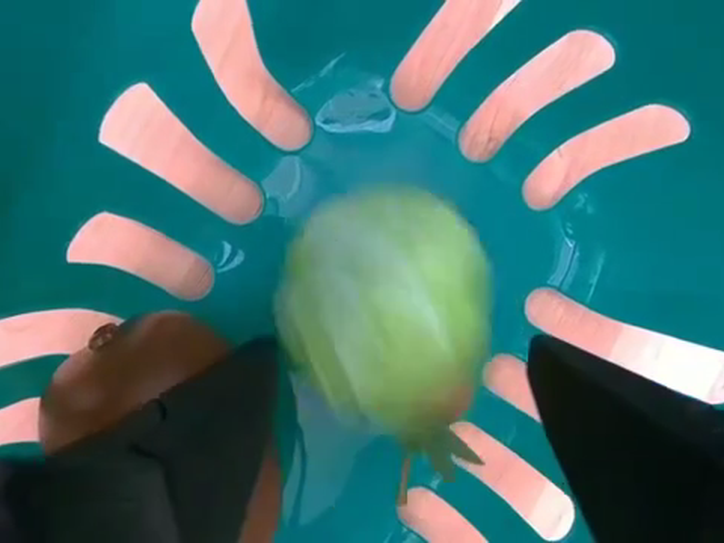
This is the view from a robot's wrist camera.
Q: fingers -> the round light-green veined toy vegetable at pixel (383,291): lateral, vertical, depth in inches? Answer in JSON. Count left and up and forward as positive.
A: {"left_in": 0.2, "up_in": 0.7, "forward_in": -0.2}
